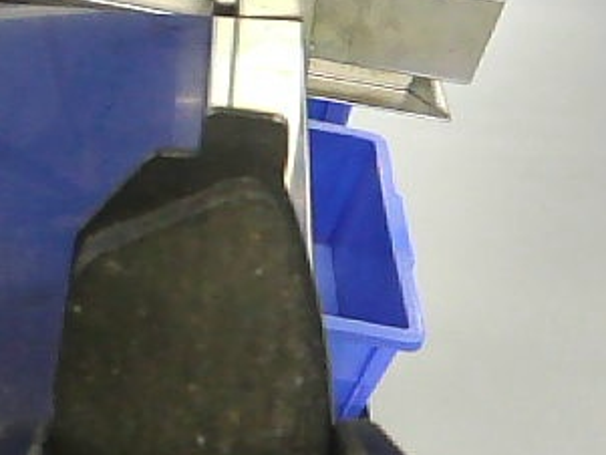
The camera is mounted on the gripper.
Operator: Which is farther out, pixel <3, 51> or pixel <375, 178>?
Robot: pixel <375, 178>
Operator: Which is farther out, pixel <393, 347> or pixel <63, 272>?
Robot: pixel <393, 347>
Operator: Which is farther out, pixel <357, 164> or pixel <252, 411>?
Robot: pixel <357, 164>
Operator: what depth is pixel <379, 445> at
Robot: 0.110 m
Operator: Pixel <252, 411> is how far from pixel <63, 272>?
Robot: 0.344 m
Operator: I need the actual distance from pixel <357, 164> to pixel <393, 347>, not the on-screen one.
Robot: 0.274 m
Operator: Pixel <3, 51> to pixel <379, 445>, how far?
Robot: 0.506 m
